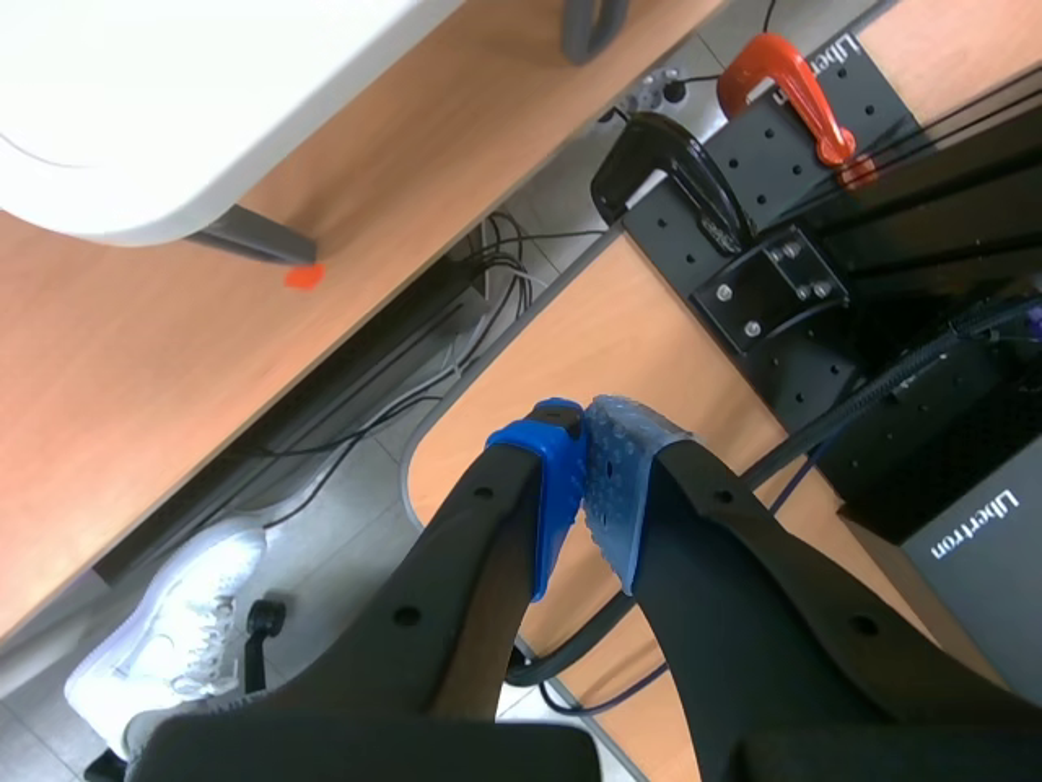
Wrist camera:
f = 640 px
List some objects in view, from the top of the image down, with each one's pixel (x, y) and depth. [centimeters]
- red clamp: [767, 56]; 40.5 cm
- orange sticker: [303, 277]; 44.1 cm
- black metal bracket: [782, 282]; 41.0 cm
- white sneaker: [171, 650]; 65.3 cm

